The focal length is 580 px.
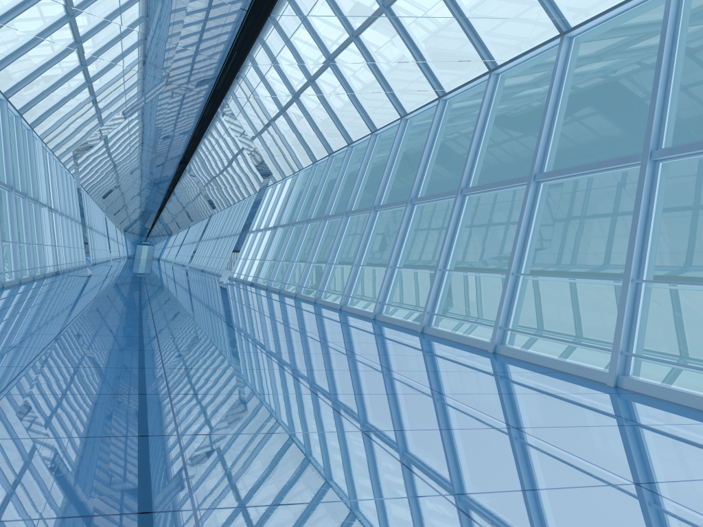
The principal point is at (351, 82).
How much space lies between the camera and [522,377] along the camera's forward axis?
548cm

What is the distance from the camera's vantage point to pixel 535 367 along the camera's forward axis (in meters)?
6.14

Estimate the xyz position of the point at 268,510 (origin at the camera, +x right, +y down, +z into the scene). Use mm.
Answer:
(-310, 1590, 2159)

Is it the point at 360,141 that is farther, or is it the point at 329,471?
the point at 360,141

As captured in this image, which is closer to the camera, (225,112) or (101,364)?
(101,364)

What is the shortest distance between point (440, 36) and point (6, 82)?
1042cm

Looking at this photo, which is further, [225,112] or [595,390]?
[225,112]

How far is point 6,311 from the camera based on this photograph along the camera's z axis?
7939 millimetres

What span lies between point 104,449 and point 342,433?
48.7 inches

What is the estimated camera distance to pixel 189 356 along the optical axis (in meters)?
5.37

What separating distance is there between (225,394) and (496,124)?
40.5m

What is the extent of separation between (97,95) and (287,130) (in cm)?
435

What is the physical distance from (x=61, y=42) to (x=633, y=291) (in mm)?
8770

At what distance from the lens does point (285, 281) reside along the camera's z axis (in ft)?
59.5

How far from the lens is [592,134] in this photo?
4714 cm

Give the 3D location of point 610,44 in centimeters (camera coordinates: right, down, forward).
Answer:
(2269, -335, 5088)

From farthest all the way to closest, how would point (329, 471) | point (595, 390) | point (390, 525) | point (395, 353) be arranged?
1. point (395, 353)
2. point (595, 390)
3. point (329, 471)
4. point (390, 525)

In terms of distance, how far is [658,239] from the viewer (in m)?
46.2

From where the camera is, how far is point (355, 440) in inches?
122

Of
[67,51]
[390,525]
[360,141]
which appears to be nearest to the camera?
[390,525]

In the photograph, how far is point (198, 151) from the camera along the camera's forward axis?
1556 cm

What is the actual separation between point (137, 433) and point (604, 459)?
244 centimetres

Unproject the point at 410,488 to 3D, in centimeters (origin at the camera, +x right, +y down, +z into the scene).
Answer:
(25, 173, 247)
